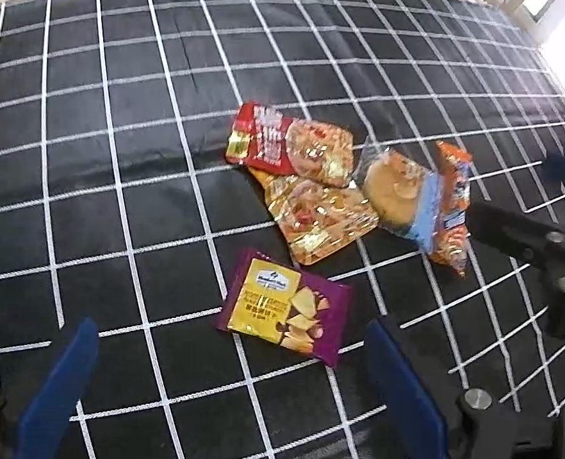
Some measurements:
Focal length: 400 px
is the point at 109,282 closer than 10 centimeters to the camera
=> no
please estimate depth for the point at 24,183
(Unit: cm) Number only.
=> 22.5
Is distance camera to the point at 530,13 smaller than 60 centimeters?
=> no
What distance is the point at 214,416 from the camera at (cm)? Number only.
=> 20.9
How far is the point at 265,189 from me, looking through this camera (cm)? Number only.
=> 26.8
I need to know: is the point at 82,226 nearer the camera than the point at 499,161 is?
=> yes
